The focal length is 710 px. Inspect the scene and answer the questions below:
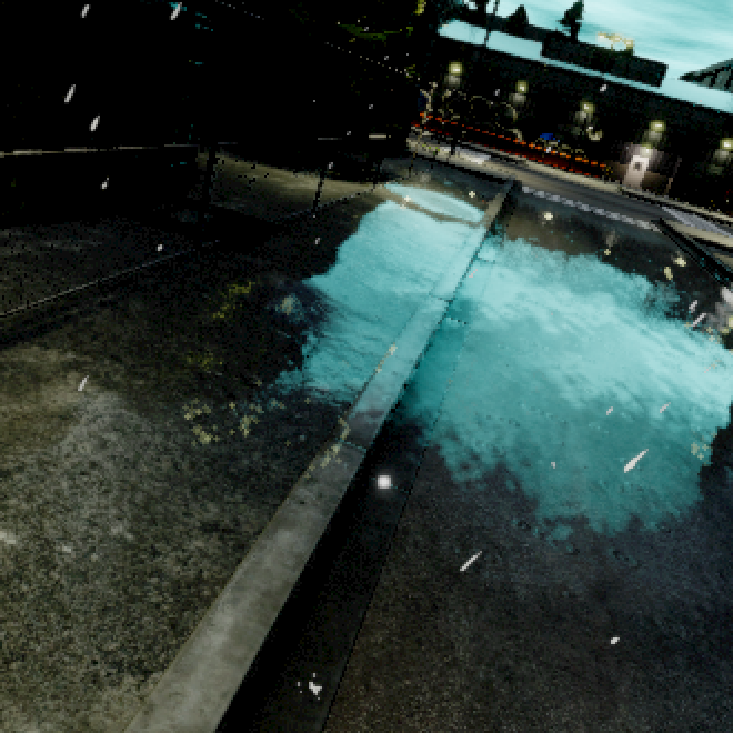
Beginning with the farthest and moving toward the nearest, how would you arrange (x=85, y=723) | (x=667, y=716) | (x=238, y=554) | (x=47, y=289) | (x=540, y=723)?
(x=47, y=289) > (x=238, y=554) > (x=667, y=716) > (x=540, y=723) > (x=85, y=723)

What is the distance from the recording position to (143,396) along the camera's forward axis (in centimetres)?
577

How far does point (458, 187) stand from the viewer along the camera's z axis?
2647 centimetres

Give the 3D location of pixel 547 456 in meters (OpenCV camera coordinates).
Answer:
(1.75, 0.86, 6.94)

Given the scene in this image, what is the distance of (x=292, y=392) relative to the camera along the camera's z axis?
23.4ft

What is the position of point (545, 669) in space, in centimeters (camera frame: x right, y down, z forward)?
(105, 177, 423)

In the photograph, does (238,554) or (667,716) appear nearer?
(667,716)

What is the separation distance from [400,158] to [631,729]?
2829 centimetres

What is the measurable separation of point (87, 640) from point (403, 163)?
88.0ft

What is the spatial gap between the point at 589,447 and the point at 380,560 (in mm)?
3583

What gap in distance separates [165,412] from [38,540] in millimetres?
1738

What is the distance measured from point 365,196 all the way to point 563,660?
15108mm

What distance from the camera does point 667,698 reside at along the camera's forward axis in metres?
4.28

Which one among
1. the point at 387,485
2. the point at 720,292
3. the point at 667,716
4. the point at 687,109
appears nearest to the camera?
the point at 667,716

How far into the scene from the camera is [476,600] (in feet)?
15.2

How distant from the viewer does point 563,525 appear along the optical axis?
5.81 metres

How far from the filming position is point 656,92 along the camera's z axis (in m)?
60.4

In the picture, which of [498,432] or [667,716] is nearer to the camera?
[667,716]

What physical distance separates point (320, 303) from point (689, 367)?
6.12 m

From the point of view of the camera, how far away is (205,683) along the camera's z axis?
3.14 m

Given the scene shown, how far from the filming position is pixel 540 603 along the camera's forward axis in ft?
15.7

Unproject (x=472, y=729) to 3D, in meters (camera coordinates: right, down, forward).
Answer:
(0.54, 1.85, 3.68)

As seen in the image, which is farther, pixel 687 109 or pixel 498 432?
pixel 687 109
